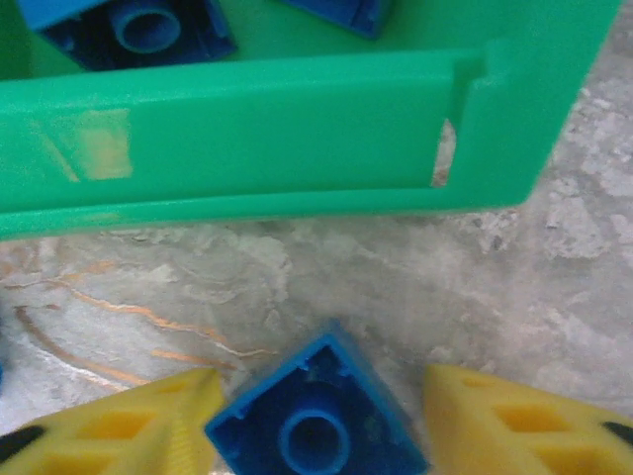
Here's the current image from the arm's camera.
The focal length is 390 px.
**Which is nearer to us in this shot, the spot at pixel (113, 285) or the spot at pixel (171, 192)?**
the spot at pixel (171, 192)

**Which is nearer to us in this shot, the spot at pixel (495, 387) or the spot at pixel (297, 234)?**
the spot at pixel (495, 387)

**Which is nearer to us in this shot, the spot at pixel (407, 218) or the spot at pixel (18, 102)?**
the spot at pixel (18, 102)

